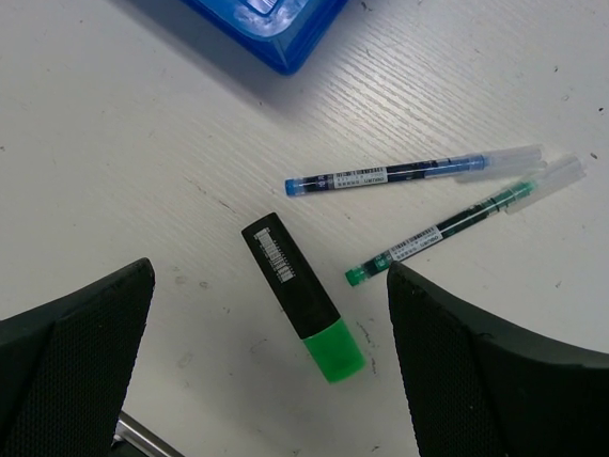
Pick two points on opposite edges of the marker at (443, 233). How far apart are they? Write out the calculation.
True size ~ 14.3 cm
Endpoints: (349, 283), (579, 163)
Size in pixels = sqrt((579 - 349)**2 + (283 - 163)**2) = 259 px
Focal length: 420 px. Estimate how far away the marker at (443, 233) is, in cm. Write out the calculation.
Distance from the camera = focal length * true size / size in pixels = 420 * 14.3 / 259 = 23.2 cm
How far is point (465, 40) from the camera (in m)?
0.23
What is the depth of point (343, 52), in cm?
23.5
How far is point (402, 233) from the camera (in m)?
0.24
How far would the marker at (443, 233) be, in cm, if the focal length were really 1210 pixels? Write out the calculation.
Distance from the camera = focal length * true size / size in pixels = 1210 * 14.3 / 259 = 66.8 cm
